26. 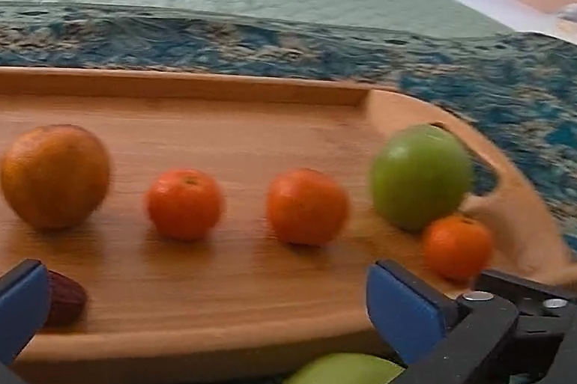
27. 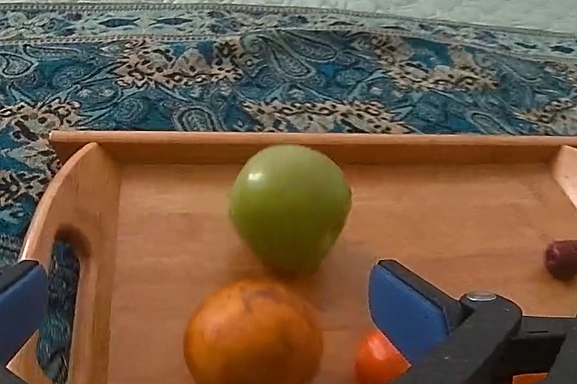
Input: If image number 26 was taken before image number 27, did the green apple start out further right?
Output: yes
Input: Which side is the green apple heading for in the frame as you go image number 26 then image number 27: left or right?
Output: left
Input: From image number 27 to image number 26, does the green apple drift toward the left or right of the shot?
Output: right
